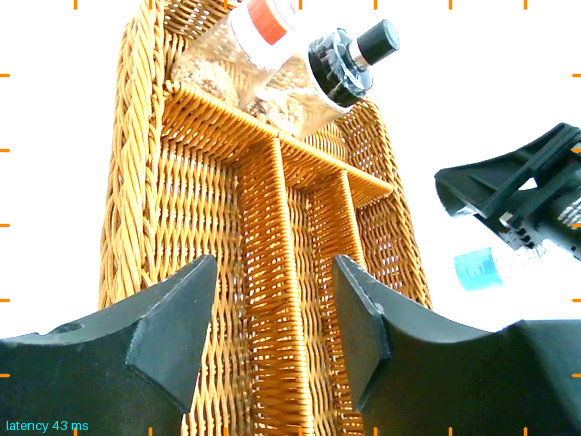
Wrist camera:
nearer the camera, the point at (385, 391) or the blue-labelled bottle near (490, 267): the point at (385, 391)
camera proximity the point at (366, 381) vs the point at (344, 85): the point at (366, 381)
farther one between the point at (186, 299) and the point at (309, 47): the point at (309, 47)
